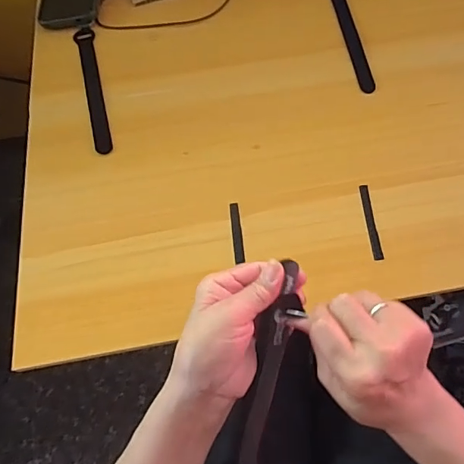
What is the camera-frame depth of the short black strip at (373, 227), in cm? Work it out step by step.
Edge pixels: (362, 185), (379, 261)
Actual span parallel to the image plane: about 8.1 cm
Span in pixels = sqrt((379 - 362)^2 + (261 - 185)^2) = 78 px
Focal length: about 440 px
Distance = focal length * actual span / span in pixels = 440 * 8.1 / 78 = 45.7 cm
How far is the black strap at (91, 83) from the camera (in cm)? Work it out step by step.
Edge pixels: (82, 27), (103, 155)
Actual span parallel to the image plane: about 15.9 cm
Span in pixels = sqrt((103 - 82)^2 + (155 - 27)^2) = 130 px
Distance = focal length * actual span / span in pixels = 440 * 15.9 / 130 = 53.8 cm
